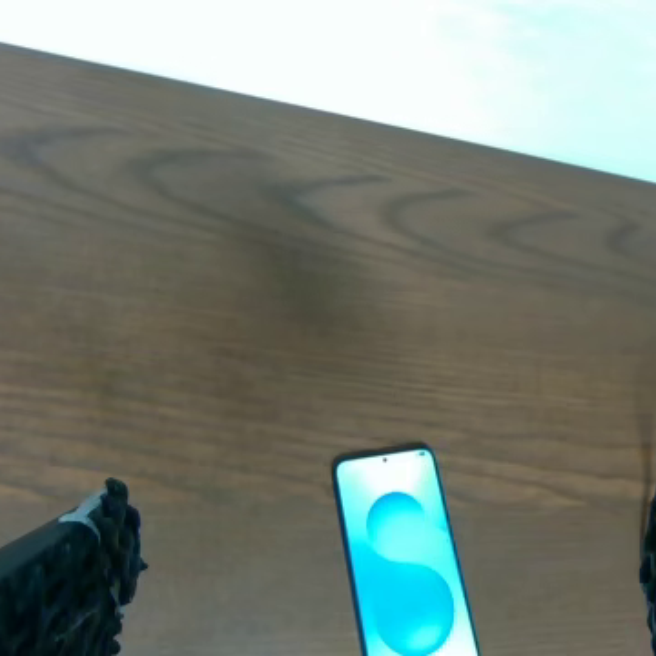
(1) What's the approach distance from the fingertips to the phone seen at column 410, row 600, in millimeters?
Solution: Around 195 millimeters to go.
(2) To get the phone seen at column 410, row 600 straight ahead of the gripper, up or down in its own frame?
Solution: Move down.
